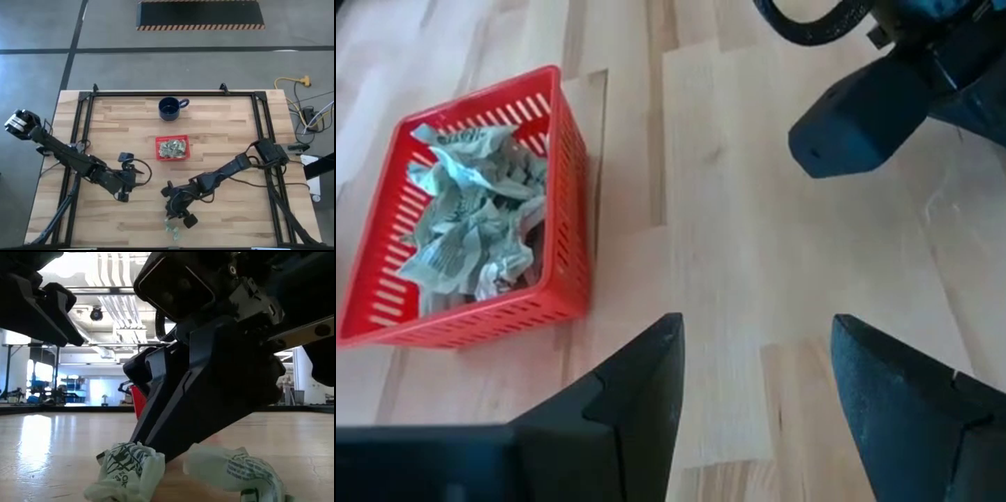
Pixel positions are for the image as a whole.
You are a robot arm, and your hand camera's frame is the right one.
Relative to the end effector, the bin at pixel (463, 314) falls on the left.
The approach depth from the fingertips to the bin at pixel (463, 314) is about 8 cm.
